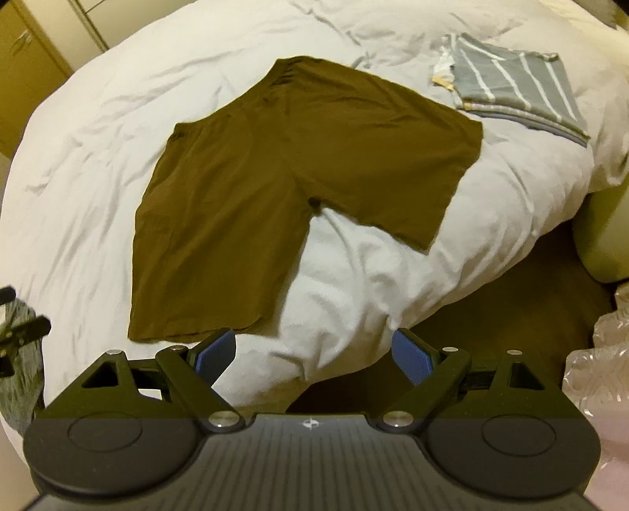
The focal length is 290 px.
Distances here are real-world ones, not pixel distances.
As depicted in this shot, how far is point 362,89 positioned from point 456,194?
0.817 feet

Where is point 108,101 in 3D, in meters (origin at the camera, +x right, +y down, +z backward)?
(-0.546, -0.438, -0.525)

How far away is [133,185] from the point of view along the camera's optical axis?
1.481 ft

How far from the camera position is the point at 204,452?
0.045 metres

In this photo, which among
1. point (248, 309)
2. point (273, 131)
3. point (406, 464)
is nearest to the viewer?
point (406, 464)

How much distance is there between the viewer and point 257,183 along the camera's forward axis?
0.382m

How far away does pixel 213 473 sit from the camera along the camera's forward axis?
40 mm

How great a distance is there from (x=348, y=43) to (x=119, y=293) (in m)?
0.682

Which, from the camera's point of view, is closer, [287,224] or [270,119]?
[287,224]

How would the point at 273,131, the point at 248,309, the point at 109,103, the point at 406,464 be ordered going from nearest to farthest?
the point at 406,464 → the point at 248,309 → the point at 273,131 → the point at 109,103

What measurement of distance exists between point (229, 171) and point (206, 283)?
17.2 centimetres

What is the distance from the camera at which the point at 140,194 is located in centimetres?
44.2

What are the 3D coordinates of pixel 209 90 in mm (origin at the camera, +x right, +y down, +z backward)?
(-229, -385, -516)

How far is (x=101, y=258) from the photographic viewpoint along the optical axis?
402 mm

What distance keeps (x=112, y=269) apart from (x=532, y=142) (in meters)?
0.741

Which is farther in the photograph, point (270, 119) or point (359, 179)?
point (270, 119)

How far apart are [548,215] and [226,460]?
20.28 inches

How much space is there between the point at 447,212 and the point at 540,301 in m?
0.786

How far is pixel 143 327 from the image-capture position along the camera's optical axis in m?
0.337

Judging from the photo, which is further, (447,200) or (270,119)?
(270,119)

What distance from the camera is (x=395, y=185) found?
1.164 ft

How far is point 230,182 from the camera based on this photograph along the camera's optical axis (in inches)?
15.29

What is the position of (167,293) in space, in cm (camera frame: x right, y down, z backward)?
(-19.3, 3.4, -34.2)
